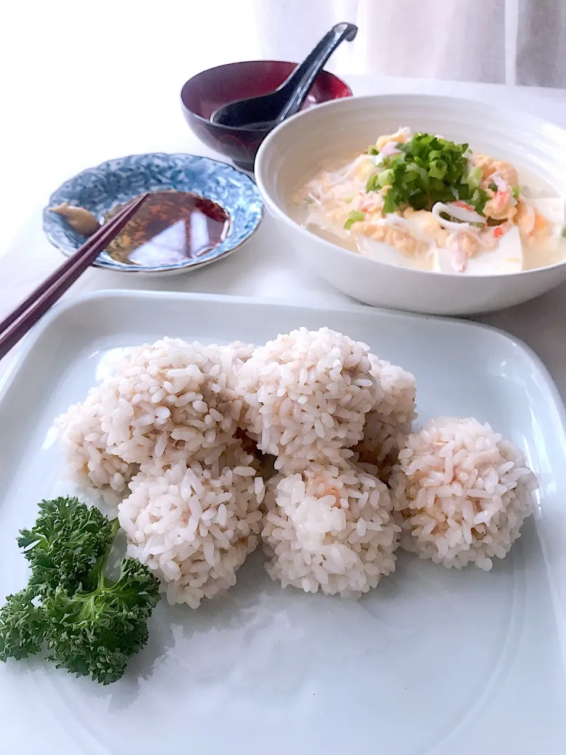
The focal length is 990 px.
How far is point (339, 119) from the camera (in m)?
0.592
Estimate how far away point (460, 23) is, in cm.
82.6
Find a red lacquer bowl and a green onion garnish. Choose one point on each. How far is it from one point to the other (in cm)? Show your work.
Red lacquer bowl: pixel (239, 89), depth ≈ 66.4 cm
Green onion garnish: pixel (429, 176), depth ≈ 54.2 cm
Difference across the image ≈ 13.8 cm
Depth difference = 66.4 − 54.2 = 12.2 cm
Total distance = √(difference across the image² + depth difference²) = √(13.8² + 12.2²) = 18.4 cm
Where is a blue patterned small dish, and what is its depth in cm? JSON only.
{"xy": [161, 180], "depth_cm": 60.3}
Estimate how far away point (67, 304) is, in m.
0.506
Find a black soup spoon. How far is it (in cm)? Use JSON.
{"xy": [288, 89], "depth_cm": 64.1}
